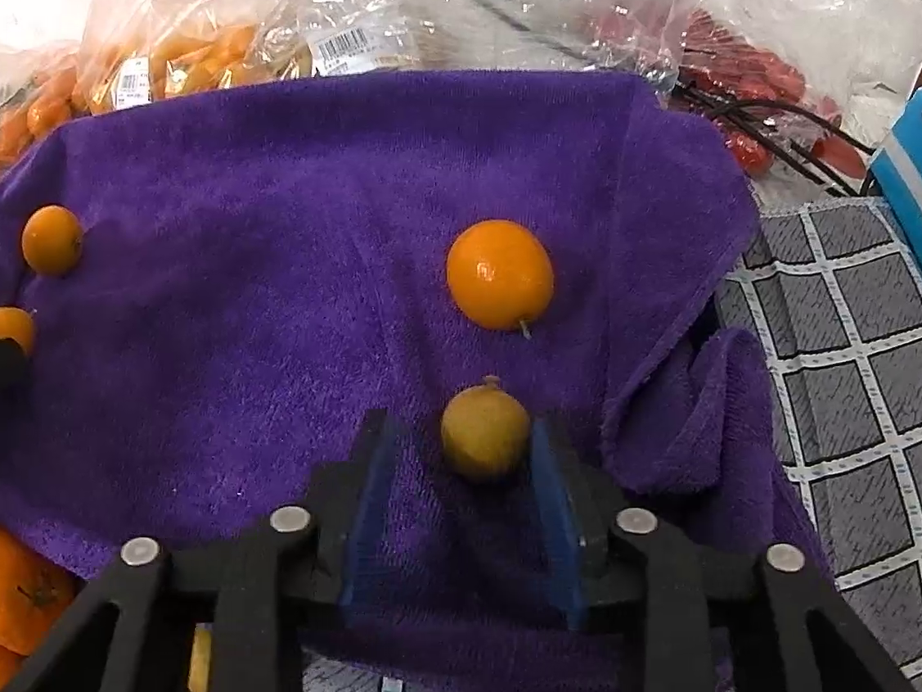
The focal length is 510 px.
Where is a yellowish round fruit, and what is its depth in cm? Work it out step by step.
Location: (483, 426)
Endpoints: (451, 399), (515, 467)
Size in pixels = √((515 − 451)² + (467 − 399)²) = 93 px
True size ≈ 2.3 cm
Distance from the camera = focal length × true size ÷ size in pixels = 510 × 2.3 ÷ 93 = 12.6 cm
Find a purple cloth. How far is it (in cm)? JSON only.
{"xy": [255, 289], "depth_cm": 17.6}
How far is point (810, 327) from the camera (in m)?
0.15
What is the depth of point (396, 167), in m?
0.21
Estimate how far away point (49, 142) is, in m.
0.21
